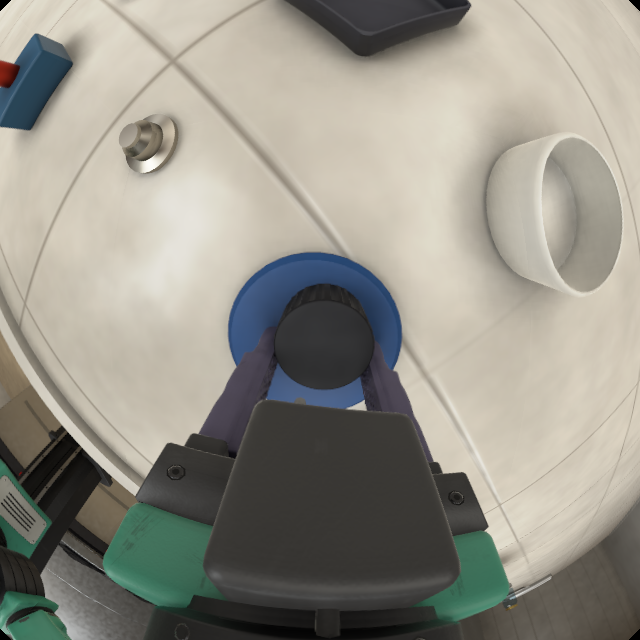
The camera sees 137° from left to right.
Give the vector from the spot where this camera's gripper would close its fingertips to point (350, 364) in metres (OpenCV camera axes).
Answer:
(0.015, 0.007, -0.034)

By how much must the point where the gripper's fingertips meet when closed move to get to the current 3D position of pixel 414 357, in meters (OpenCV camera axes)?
(0.065, 0.010, 0.011)

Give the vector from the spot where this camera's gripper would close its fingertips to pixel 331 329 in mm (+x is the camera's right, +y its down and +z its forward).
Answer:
(5, -11, -41)

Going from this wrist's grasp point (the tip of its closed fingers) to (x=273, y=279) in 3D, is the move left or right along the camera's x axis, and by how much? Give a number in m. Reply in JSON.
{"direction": "left", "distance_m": 0.028}

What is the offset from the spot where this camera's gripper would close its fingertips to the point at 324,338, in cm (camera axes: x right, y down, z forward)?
(0.1, -0.7, -3.9)

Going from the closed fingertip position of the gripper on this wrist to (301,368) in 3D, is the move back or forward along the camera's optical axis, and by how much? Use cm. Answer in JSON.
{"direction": "back", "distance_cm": 3.3}

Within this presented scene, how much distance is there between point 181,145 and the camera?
13.3 cm

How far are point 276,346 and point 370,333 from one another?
46 mm

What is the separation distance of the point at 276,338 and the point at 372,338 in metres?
0.05

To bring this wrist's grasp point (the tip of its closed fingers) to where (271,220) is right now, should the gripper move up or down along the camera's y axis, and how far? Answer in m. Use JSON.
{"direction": "up", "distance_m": 0.075}

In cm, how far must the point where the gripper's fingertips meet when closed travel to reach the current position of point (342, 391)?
3.8

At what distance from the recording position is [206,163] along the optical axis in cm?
13.8

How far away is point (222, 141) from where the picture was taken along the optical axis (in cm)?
13.4

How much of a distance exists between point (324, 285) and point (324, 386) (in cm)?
5.5

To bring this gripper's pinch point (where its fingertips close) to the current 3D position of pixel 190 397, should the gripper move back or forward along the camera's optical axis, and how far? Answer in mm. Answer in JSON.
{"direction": "forward", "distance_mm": 29}

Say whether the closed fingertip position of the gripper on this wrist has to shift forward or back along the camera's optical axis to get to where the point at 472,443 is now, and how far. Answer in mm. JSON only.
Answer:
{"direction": "forward", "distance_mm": 41}

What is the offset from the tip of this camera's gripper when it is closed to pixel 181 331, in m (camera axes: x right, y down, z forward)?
(-0.101, -0.007, 0.009)

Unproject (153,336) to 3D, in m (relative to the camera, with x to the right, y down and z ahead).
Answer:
(-0.129, 0.013, 0.180)

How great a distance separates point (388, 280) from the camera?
16.1 cm

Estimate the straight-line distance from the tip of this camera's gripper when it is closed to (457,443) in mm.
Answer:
166
